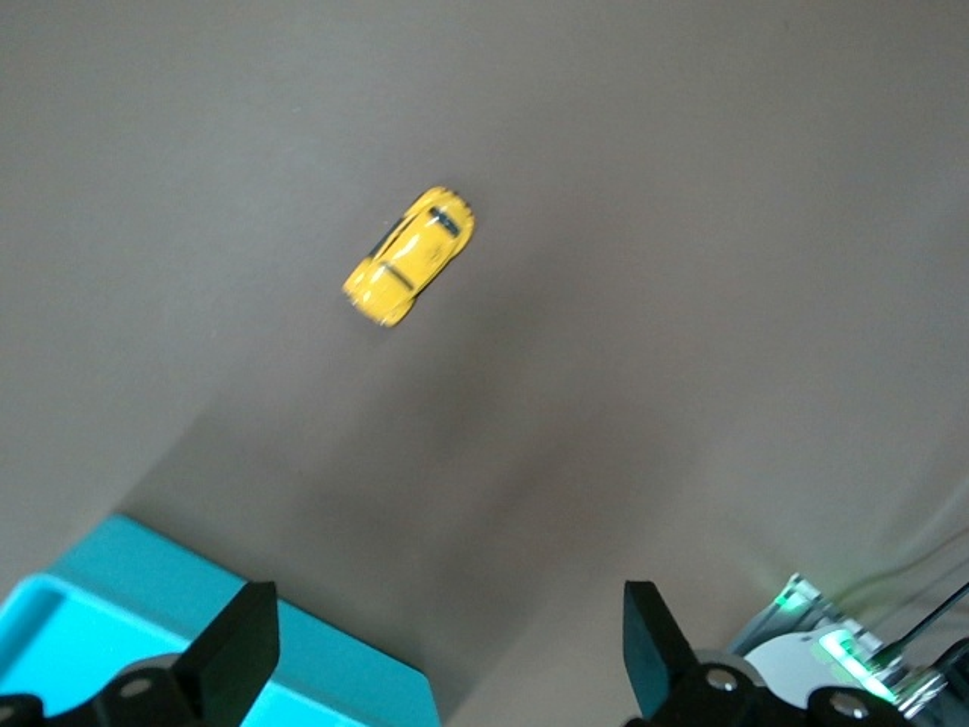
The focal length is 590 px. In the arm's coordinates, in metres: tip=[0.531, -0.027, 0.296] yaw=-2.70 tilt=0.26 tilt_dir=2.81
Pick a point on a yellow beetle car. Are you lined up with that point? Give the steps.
Yellow beetle car: at (435, 227)
Going straight down, the gripper lands at: (402, 354)
Error right in the picture ≈ 0.026 m
Error up in the picture ≈ 0.092 m
Picture right, in the arm's axes = (cos(yaw), sin(yaw)) = (cos(-2.70), sin(-2.70)) = (-0.904, -0.427)
Picture up, in the arm's axes = (-sin(yaw), cos(yaw)) = (0.427, -0.904)
Move = error right × picture right + error up × picture up = 0.026 × (-0.904, -0.427) + 0.092 × (0.427, -0.904) = (0.016, -0.094) m
Goal = tip + move = (0.531, -0.027) + (0.016, -0.094) = (0.547, -0.121) m
Distance to move = √(0.016² + (-0.094)²) = 0.095 m
Lined up (within 0.02 m)? 0.095 ≥ 0.02, so no
